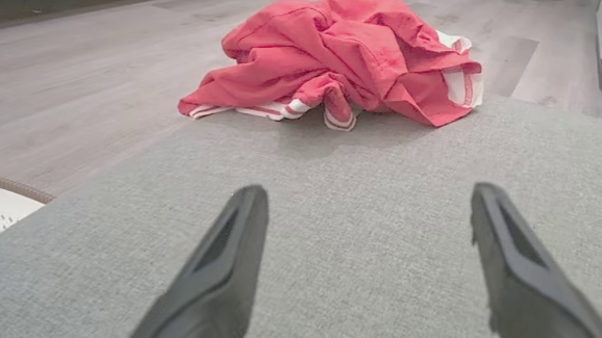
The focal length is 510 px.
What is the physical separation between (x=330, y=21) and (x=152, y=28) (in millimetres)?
1599

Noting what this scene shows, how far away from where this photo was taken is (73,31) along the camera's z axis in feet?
5.725

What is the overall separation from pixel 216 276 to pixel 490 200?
0.179ft

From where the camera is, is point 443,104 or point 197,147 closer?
point 197,147

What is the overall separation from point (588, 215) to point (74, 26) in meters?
1.832

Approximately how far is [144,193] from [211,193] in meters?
0.042

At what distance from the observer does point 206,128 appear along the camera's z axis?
40.8cm

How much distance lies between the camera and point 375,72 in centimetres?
36.8

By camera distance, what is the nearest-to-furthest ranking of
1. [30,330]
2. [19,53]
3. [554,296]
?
[554,296] < [30,330] < [19,53]

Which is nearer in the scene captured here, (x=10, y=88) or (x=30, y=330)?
(x=30, y=330)

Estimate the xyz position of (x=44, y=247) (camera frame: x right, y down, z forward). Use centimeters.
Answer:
(-13.4, 4.1, 28.6)

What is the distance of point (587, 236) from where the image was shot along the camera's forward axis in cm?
27.5

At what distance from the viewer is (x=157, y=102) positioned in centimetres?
130.8

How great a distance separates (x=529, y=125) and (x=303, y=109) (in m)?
0.207

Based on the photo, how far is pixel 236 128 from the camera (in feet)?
1.320

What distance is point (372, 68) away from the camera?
14.49 inches

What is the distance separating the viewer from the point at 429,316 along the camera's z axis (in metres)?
0.231

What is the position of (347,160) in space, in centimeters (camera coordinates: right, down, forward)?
(3.2, -0.6, 34.7)

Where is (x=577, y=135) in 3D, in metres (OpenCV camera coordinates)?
(0.234, -0.028, 0.405)

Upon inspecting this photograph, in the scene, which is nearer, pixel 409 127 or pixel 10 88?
pixel 409 127

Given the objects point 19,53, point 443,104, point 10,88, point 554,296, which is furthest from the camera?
point 19,53

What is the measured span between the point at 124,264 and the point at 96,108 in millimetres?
1083

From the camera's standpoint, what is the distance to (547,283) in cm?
7.4
